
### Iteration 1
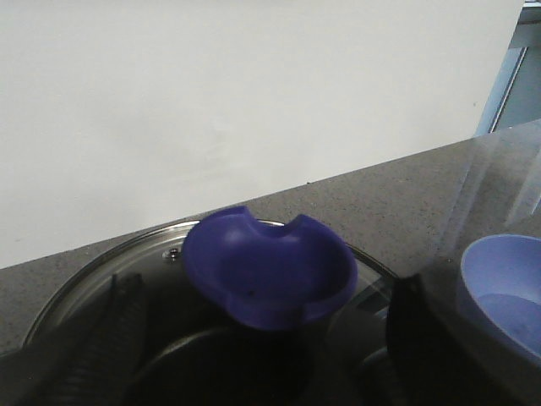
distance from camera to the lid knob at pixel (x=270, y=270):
6.0 in
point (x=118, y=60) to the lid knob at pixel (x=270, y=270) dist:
10.6 in
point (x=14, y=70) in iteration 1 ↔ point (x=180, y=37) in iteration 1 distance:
5.1 in

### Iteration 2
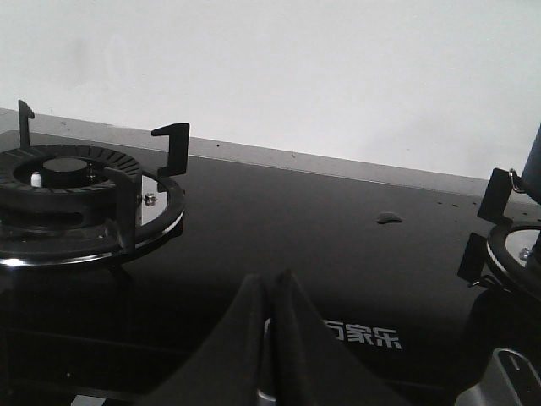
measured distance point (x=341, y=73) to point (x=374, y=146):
4.3 in
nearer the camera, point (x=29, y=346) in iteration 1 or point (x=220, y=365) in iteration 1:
Point (x=29, y=346) in iteration 1
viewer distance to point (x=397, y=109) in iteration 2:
21.8 in
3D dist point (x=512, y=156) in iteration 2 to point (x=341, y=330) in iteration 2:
17.8 in
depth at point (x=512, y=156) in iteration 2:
22.5 in
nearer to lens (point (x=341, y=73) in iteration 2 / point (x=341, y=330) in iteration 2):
Point (x=341, y=330) in iteration 2
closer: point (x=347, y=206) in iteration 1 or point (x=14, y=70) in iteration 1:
Point (x=14, y=70) in iteration 1
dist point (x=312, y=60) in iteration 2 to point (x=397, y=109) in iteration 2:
5.1 in
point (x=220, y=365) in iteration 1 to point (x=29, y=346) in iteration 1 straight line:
5.7 in
